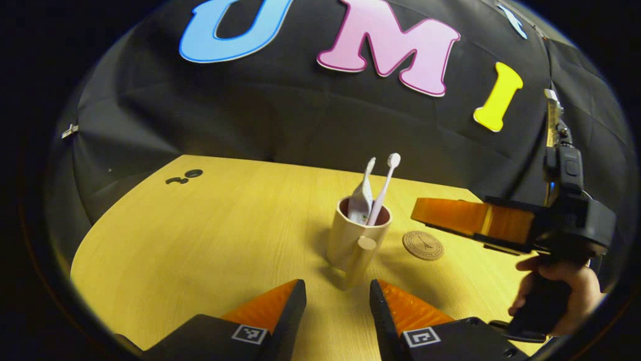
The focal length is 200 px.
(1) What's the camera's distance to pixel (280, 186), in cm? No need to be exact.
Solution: Around 46 cm.
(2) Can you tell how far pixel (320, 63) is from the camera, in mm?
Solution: Around 402 mm.
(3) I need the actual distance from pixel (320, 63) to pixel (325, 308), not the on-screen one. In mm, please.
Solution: Around 536 mm.
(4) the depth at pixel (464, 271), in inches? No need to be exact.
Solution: Around 10 in.
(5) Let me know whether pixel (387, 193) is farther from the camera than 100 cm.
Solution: No.
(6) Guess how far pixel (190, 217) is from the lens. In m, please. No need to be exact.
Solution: Around 0.30 m.
